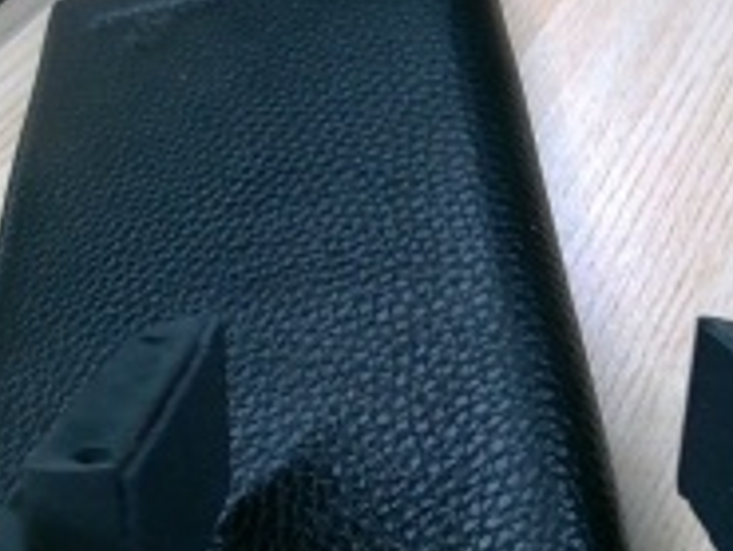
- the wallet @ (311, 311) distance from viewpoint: 11.4 centimeters
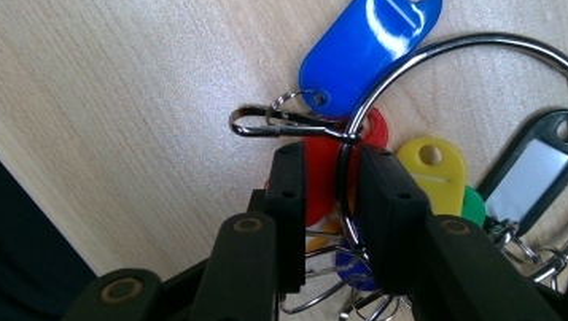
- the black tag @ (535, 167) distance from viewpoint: 10.1 centimeters
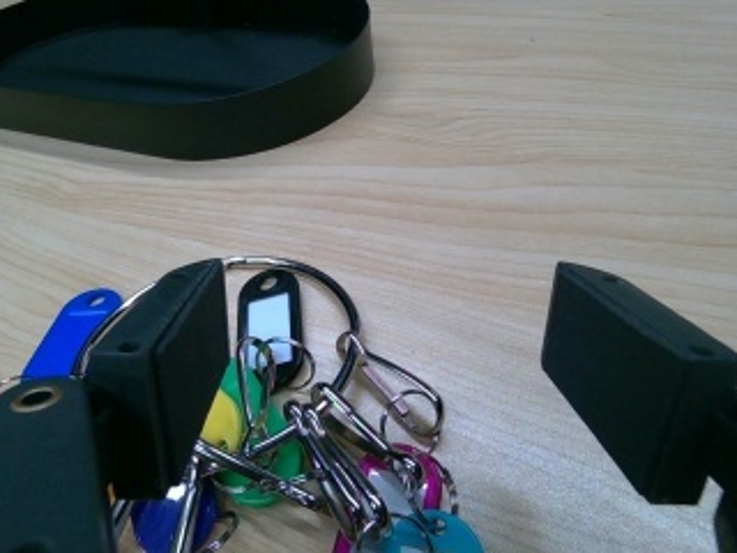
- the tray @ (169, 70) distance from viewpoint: 30.6 centimeters
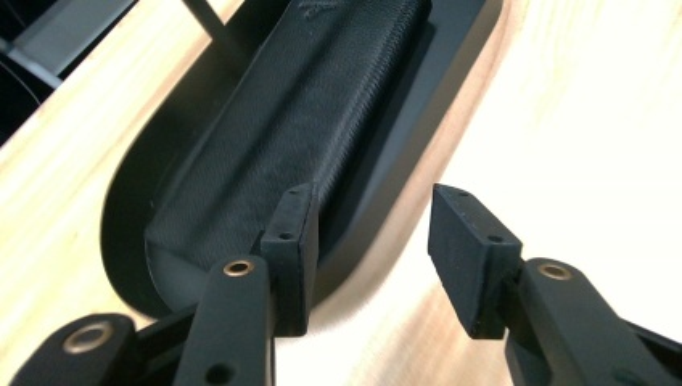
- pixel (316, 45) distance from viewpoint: 21.6 centimeters
